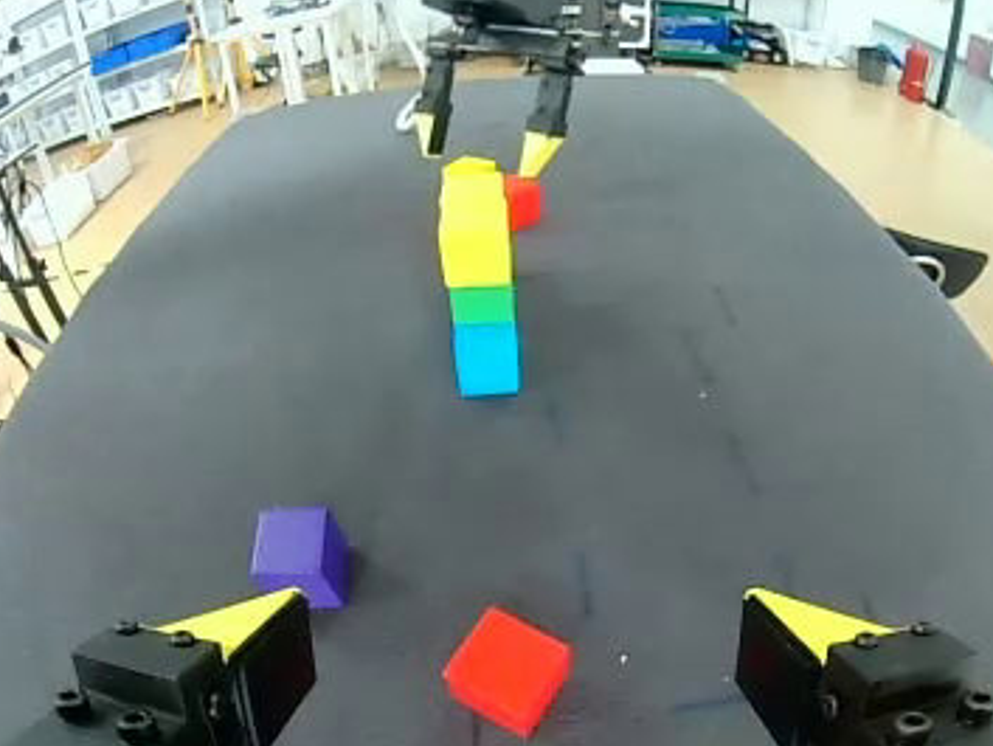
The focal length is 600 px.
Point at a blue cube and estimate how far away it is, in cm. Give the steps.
Location: (488, 370)
Opposite edges: (484, 323), (488, 396)
Apparent size = sqrt((488 - 484)^2 + (396 - 323)^2) = 73 px
True size ≈ 3.7 cm
Distance from the camera = focal length * true size / apparent size = 600 * 3.7 / 73 = 30.4 cm
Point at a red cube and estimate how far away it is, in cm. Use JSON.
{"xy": [507, 671], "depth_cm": 17.2}
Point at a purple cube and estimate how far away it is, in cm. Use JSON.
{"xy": [299, 550], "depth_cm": 20.2}
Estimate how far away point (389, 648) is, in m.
0.206
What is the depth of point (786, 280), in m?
0.370
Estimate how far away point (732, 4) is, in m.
3.545
